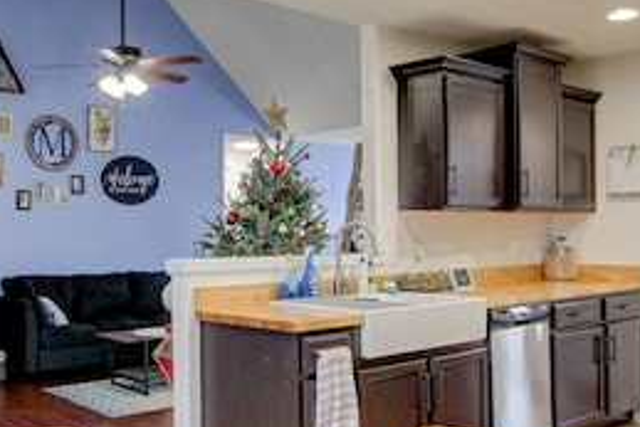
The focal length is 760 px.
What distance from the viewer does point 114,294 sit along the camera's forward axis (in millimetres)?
6910

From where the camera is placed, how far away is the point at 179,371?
11.0ft

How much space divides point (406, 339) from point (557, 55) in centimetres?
251

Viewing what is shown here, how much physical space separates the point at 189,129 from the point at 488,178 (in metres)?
4.13

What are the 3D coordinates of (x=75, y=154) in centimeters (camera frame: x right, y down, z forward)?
(-230, -55, 691)

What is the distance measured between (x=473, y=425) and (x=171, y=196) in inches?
187

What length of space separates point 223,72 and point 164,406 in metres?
4.16

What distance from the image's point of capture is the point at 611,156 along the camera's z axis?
17.9 ft

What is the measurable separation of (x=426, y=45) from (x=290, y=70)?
127 inches

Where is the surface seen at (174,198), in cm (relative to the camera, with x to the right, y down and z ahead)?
(-153, -15, 774)

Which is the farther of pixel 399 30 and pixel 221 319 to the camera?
pixel 399 30

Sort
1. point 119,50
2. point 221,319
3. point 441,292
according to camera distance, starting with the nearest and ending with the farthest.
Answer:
1. point 221,319
2. point 441,292
3. point 119,50

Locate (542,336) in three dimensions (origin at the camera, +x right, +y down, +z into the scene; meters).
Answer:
(1.17, 0.67, 4.26)

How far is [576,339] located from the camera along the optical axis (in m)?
4.57

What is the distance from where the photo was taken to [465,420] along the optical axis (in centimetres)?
367

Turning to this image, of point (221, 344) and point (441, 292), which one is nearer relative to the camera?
point (221, 344)

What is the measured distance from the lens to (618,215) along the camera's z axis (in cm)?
544

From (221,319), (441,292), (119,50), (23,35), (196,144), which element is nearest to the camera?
(221,319)

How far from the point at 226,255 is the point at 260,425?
103 centimetres

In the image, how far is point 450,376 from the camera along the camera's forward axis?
3589 millimetres

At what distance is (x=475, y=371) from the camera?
374 centimetres

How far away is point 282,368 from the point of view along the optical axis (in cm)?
297
